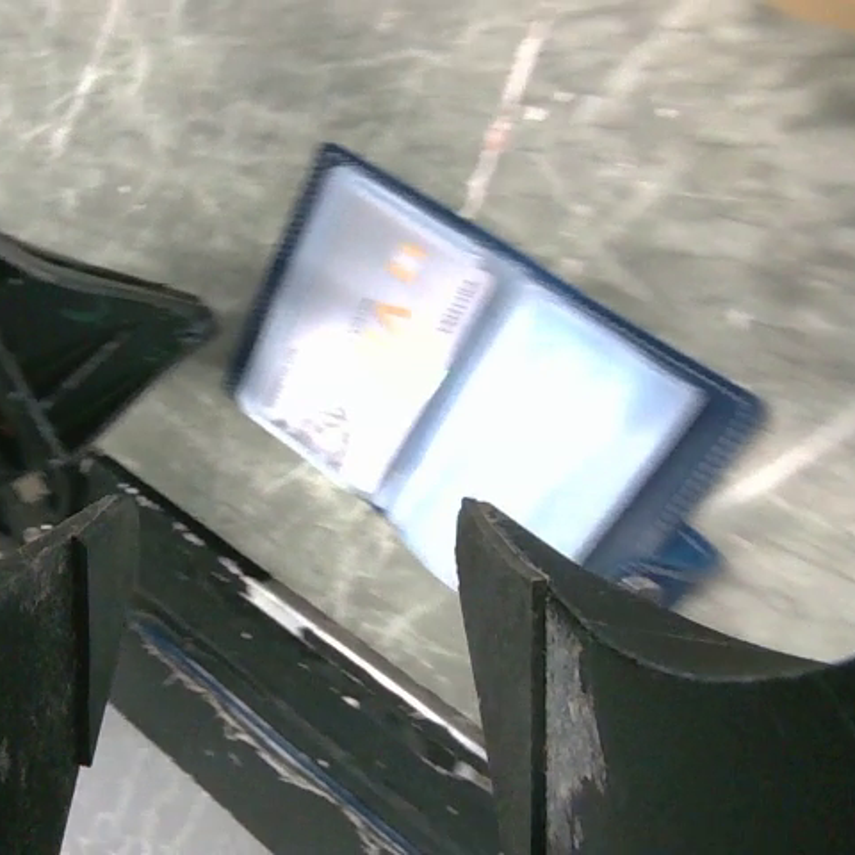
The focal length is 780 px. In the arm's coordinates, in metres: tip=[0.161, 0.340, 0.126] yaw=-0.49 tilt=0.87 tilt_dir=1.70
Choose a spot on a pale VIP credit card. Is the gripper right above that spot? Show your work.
Pale VIP credit card: at (387, 284)
Spot straight below the gripper: (502, 431)
Error right in the image ≈ -0.040 m
Error up in the image ≈ 0.043 m
Image right, in the arm's axes = (cos(yaw), sin(yaw)) = (cos(-0.49), sin(-0.49)) = (0.882, -0.471)
Image up, in the arm's axes = (-sin(yaw), cos(yaw)) = (0.471, 0.882)
Move = error right * image right + error up * image up = -0.040 * (0.882, -0.471) + 0.043 * (0.471, 0.882) = (-0.015, 0.057) m
New position = tip + move = (0.161, 0.340) + (-0.015, 0.057) = (0.146, 0.397) m
Distance to move = sqrt((-0.015)^2 + 0.057^2) = 0.059 m
Lined up (within 0.02 m)? 0.059 >= 0.02, so no
